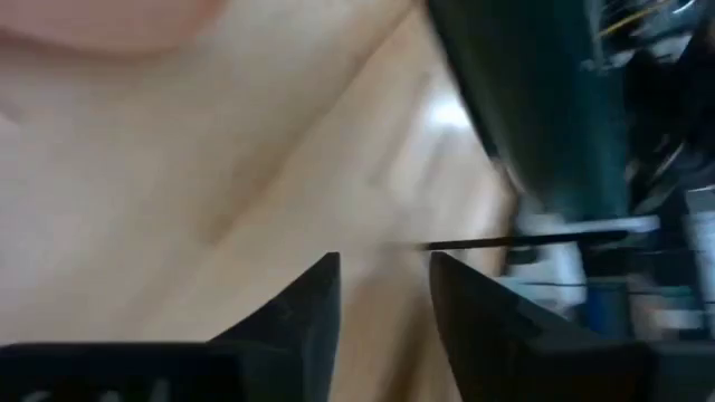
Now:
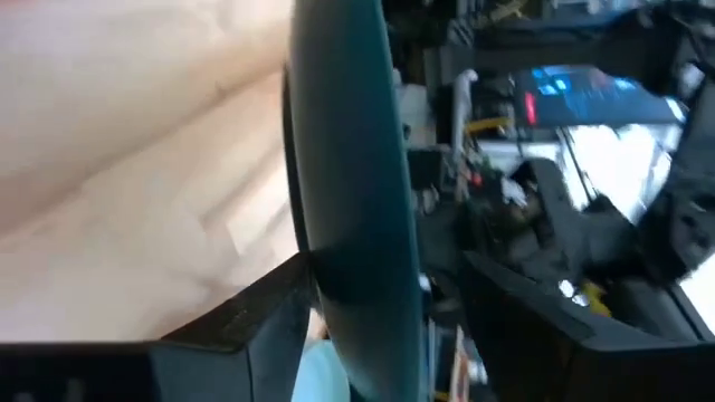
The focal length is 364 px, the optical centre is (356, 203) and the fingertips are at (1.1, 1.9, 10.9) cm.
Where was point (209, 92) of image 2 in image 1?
[346, 65]
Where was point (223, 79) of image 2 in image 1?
[357, 46]
